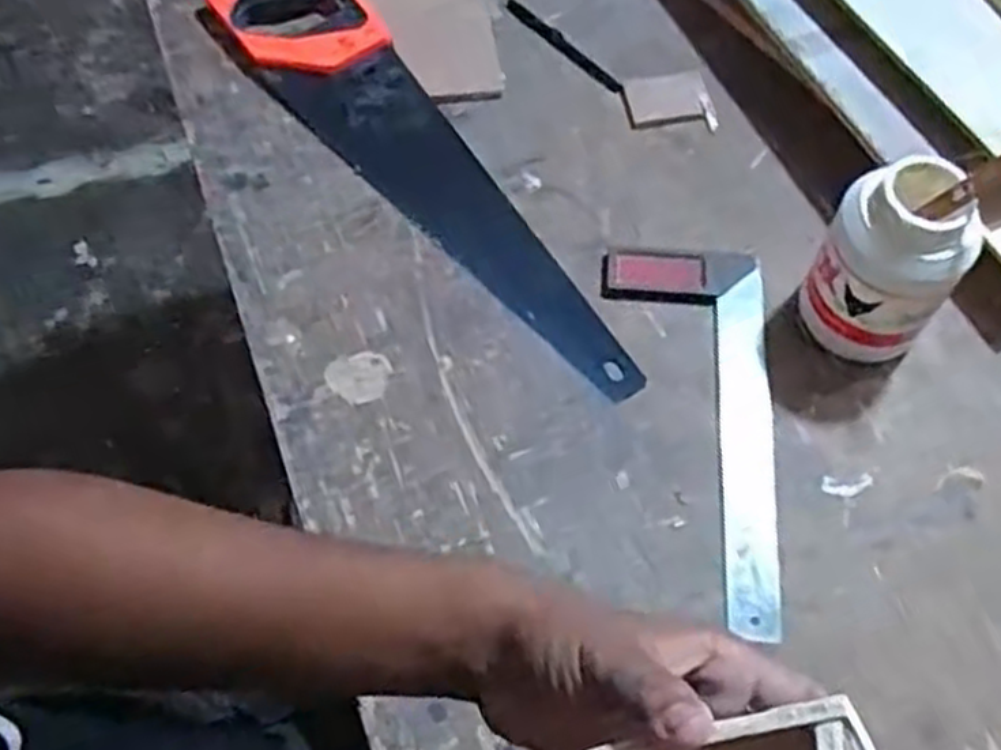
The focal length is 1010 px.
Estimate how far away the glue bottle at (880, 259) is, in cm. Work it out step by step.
Edge pixels: (958, 166), (820, 346)
Physical size ≈ 16.7 cm
Apparent size = sqrt((958 - 820)^2 + (346 - 166)^2) = 227 px
Distance from the camera = focal length * physical size / apparent size = 1010 * 16.7 / 227 = 74.3 cm
